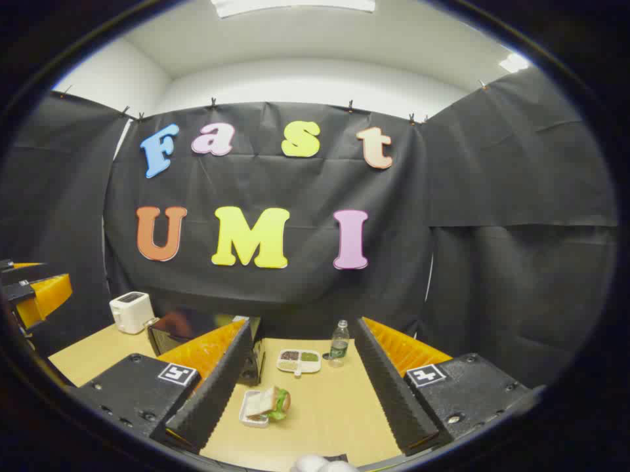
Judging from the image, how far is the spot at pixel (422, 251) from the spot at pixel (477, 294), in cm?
approximately 39.8 centimetres
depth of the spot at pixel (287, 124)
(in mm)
approximately 943 millimetres
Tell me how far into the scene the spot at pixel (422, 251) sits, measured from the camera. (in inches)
approximately 38.4 inches
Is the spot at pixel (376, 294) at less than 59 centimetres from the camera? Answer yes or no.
no
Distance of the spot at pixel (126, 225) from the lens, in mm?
approximately 784 millimetres
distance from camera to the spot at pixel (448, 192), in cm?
approximately 85.2 centimetres
